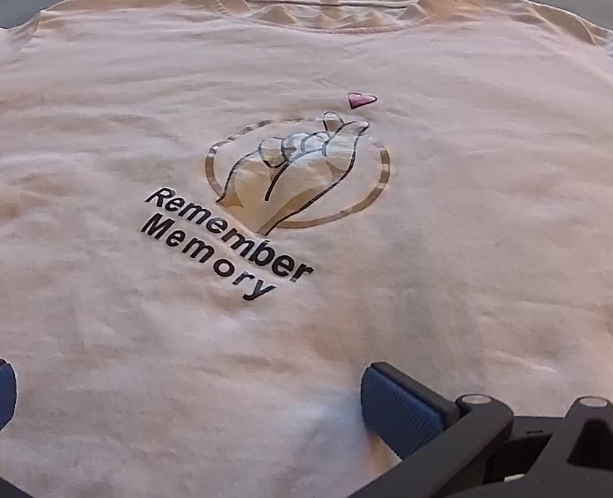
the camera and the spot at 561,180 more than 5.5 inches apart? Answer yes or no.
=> Yes.
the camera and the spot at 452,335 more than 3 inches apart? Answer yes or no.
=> Yes.
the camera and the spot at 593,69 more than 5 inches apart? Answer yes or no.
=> Yes.
